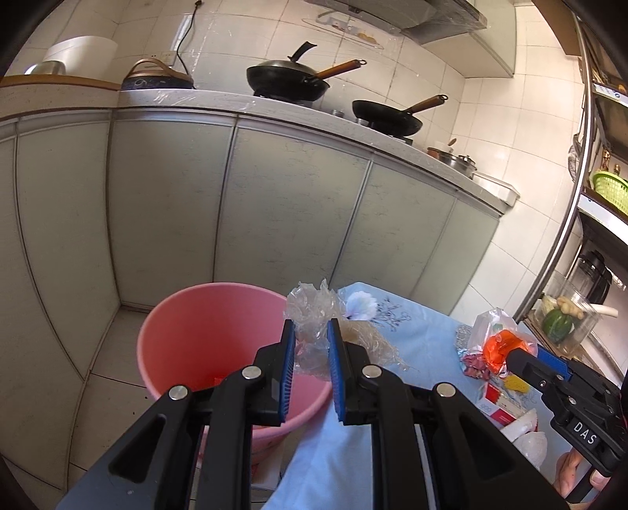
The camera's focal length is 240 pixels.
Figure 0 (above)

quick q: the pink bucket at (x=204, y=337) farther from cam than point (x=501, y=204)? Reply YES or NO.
NO
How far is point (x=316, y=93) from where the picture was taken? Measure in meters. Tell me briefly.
Close to 0.699 m.
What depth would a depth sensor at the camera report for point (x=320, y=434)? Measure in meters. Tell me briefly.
It's about 0.186 m away.
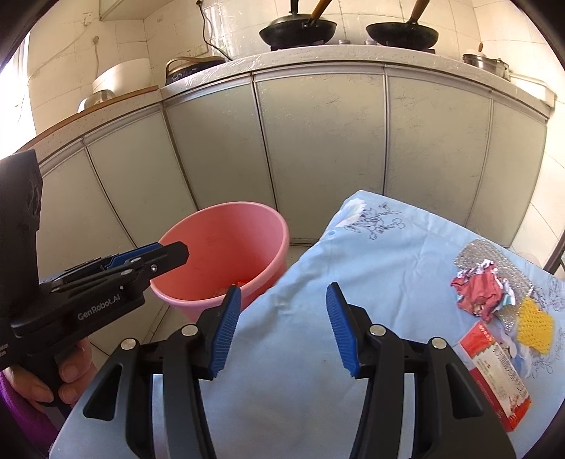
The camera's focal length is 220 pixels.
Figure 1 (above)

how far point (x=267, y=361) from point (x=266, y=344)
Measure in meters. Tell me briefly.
About 0.018 m apart.
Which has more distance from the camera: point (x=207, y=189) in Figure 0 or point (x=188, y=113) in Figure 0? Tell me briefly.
The farther one is point (x=207, y=189) in Figure 0.
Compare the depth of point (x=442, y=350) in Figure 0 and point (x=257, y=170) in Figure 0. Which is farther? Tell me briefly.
That would be point (x=257, y=170) in Figure 0.
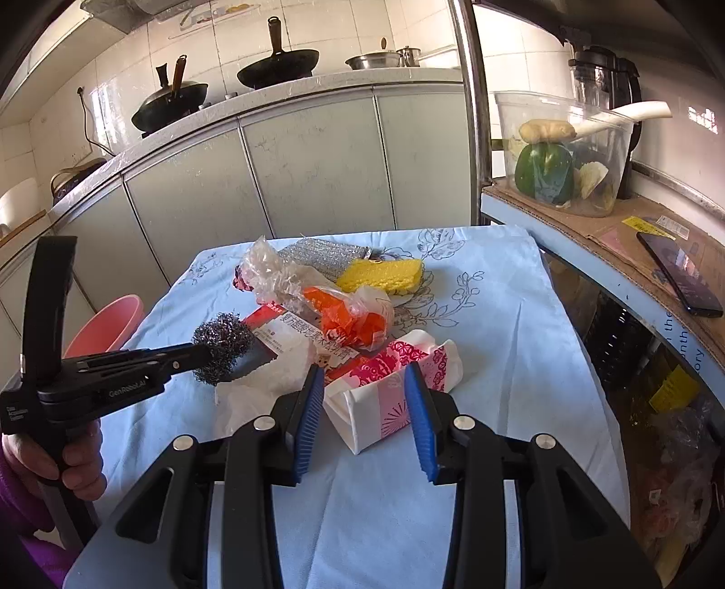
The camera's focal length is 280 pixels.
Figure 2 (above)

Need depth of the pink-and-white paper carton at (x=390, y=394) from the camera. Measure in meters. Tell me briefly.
The camera is 0.146 m from the pink-and-white paper carton at (x=390, y=394).
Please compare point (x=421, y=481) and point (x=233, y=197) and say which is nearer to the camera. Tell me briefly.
Point (x=421, y=481) is nearer the lens.
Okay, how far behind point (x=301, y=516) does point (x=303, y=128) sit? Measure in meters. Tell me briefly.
Approximately 0.533 m.
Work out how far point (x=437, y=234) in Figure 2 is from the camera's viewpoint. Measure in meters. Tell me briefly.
Maybe 0.334 m.
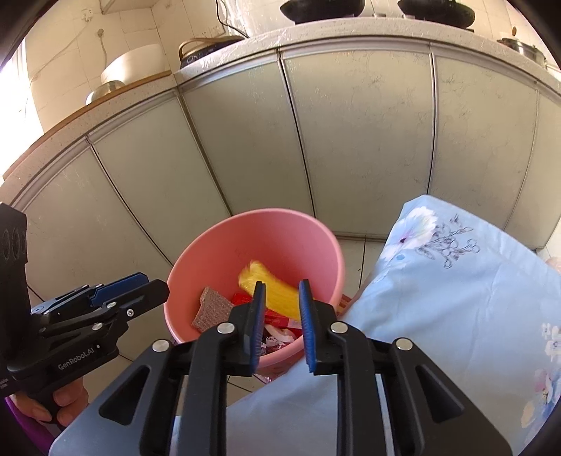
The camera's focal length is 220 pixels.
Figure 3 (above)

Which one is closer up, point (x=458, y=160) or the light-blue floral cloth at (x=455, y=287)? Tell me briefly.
Going with the light-blue floral cloth at (x=455, y=287).
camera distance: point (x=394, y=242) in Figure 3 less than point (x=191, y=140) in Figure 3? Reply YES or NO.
YES
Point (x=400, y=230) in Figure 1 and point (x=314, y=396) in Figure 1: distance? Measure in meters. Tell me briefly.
Close to 0.230 m.
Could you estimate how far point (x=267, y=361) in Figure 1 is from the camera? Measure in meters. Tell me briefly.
Its depth is about 0.176 m.
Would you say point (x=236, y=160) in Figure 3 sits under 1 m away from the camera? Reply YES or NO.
YES
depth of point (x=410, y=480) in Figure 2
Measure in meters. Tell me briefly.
It's about 0.137 m away.
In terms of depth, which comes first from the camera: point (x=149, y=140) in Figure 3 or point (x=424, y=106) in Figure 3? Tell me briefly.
Pretty sure it's point (x=424, y=106) in Figure 3.
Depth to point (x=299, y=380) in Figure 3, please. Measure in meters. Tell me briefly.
The depth is 0.145 m.
